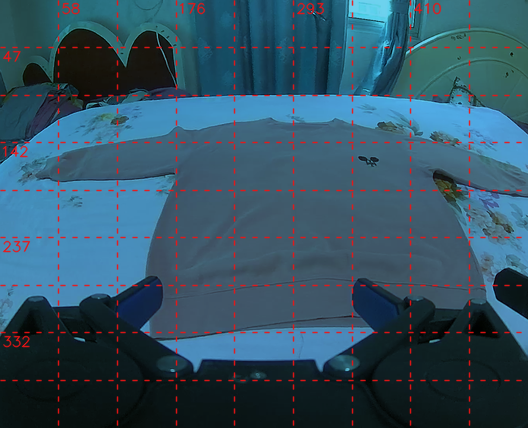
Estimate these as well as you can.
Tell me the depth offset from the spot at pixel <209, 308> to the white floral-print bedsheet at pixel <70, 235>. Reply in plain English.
The white floral-print bedsheet at pixel <70, 235> sits 8.4 cm further back.
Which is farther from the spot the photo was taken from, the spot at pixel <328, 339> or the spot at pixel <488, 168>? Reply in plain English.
I'd go with the spot at pixel <488, 168>.
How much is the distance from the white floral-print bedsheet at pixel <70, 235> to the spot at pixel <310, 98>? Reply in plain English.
The distance is about 74.2 cm.
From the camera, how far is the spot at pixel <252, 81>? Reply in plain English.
It's about 156.8 cm away.
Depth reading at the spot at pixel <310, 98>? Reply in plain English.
It's about 83.2 cm away.
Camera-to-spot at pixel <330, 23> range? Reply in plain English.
About 128.1 cm from the camera.
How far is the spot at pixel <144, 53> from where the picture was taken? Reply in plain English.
Depth: 144.2 cm.
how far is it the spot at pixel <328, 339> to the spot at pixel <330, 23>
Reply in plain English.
Looks like 154.4 cm.
